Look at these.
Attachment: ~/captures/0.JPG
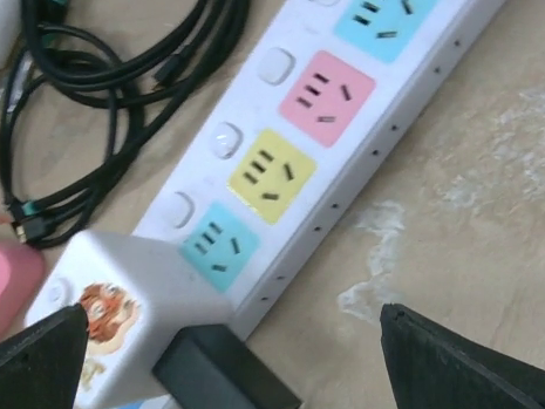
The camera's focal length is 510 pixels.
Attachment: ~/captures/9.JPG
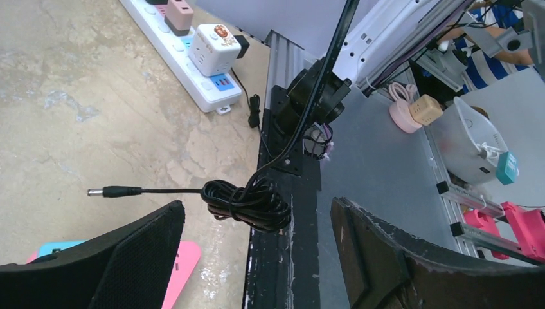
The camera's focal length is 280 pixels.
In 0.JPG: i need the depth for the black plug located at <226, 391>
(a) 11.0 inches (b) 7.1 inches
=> (b) 7.1 inches
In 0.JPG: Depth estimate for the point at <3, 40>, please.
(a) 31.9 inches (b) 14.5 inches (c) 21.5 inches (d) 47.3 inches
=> (b) 14.5 inches
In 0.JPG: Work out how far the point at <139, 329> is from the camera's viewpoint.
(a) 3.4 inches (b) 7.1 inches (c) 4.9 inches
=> (b) 7.1 inches
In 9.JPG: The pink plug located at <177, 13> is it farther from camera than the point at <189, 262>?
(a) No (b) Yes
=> (b) Yes
